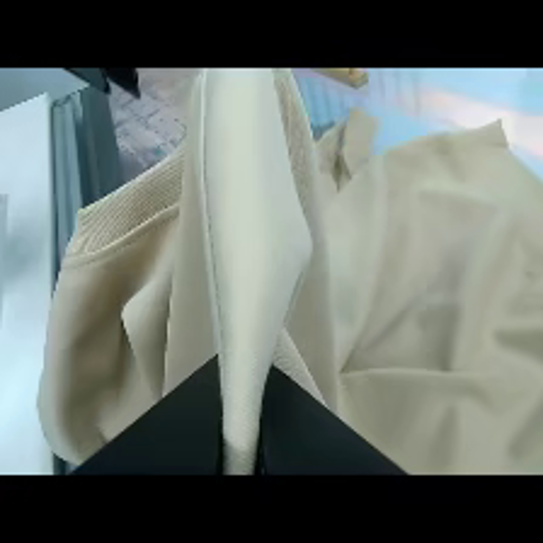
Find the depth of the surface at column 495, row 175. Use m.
Approx. 0.546 m.

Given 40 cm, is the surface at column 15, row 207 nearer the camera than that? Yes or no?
No.

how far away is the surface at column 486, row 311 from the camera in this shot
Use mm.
Approx. 460 mm.

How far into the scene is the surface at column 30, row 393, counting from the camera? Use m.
Approx. 0.550 m.

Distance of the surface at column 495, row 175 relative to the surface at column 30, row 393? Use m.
Approx. 0.506 m.

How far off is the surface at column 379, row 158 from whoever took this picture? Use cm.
Approx. 59.4 cm.

